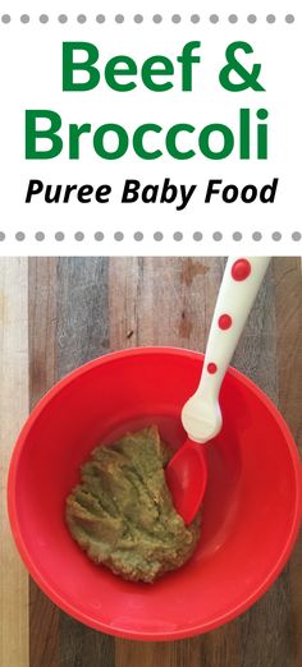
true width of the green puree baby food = 0.066m
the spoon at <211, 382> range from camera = 0.544m
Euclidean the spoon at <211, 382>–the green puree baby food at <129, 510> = 0.078m
